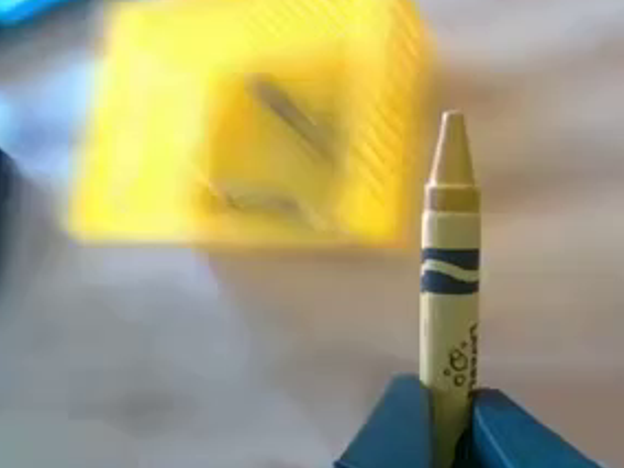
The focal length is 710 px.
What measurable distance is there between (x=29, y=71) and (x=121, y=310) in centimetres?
20.9

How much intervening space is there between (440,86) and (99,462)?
0.791 feet

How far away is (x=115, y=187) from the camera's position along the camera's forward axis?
0.33 m

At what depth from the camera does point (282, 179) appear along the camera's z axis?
325mm

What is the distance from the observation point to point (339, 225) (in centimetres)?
23.4

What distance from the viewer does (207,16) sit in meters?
0.33

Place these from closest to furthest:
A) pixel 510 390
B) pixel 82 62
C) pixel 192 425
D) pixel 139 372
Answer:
pixel 510 390 < pixel 192 425 < pixel 139 372 < pixel 82 62

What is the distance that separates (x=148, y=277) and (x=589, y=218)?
0.22m

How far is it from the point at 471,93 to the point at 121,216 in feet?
0.54

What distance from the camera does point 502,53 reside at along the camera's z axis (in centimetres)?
27.9

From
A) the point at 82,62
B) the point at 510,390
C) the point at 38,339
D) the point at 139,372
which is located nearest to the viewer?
the point at 510,390

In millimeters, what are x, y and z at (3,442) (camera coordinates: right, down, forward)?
(-170, 116, 408)

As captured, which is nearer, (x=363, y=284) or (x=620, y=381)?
(x=620, y=381)

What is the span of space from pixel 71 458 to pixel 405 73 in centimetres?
25.5

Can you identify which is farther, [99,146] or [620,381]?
[99,146]

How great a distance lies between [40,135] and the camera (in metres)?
0.47

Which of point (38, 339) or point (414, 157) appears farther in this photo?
point (38, 339)

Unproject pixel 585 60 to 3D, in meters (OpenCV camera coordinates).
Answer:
(0.100, -0.063, 0.256)

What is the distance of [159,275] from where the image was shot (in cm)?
36.6

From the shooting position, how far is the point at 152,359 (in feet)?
1.16

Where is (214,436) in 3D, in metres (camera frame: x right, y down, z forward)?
(-0.042, 0.089, 0.315)

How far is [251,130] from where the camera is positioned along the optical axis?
346 mm

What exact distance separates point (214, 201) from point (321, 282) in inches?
3.01
